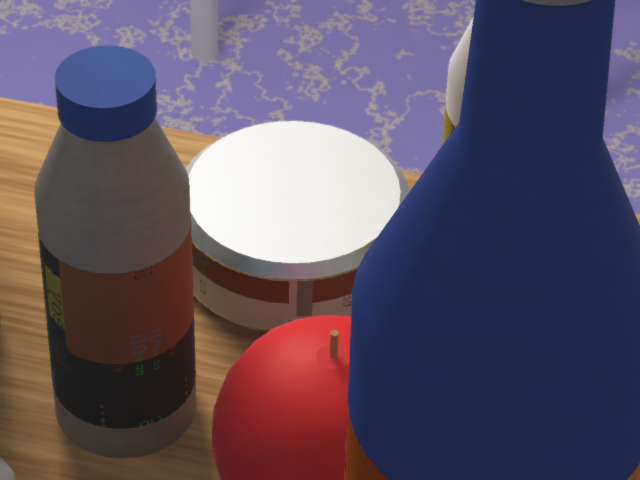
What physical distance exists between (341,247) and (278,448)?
117 mm

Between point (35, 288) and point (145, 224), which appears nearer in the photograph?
point (145, 224)

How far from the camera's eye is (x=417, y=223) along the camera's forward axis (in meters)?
0.477

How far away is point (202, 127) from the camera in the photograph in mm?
2087

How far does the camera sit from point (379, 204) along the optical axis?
0.754 m

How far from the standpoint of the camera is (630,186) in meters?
2.034

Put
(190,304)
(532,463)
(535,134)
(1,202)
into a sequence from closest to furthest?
(535,134) → (532,463) → (190,304) → (1,202)

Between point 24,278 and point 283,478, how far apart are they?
0.175 metres

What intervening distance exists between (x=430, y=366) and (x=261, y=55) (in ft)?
5.618

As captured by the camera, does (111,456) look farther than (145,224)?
Yes

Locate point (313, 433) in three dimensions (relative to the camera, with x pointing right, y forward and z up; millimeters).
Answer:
(-2, 636, -58)

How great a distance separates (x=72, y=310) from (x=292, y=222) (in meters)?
0.108

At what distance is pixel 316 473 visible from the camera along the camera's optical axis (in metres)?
0.636

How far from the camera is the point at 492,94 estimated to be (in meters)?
0.446

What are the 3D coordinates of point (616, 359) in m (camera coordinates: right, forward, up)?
(0.067, 0.478, -0.027)

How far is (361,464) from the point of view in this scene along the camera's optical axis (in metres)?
0.519

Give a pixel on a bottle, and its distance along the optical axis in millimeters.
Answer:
(116, 260), 648 millimeters

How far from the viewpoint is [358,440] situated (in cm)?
51.7
